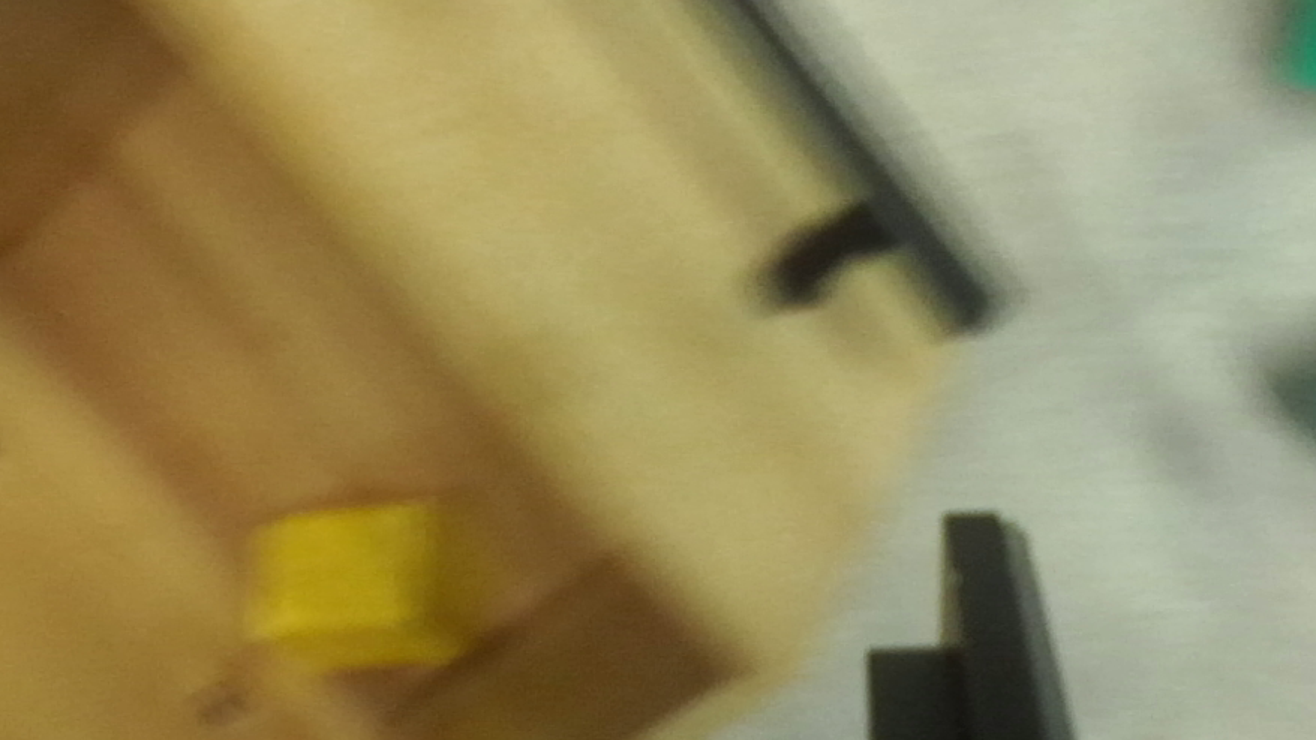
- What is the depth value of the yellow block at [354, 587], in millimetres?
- Depth: 369 millimetres.
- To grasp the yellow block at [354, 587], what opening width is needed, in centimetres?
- Probably around 5.3 centimetres.
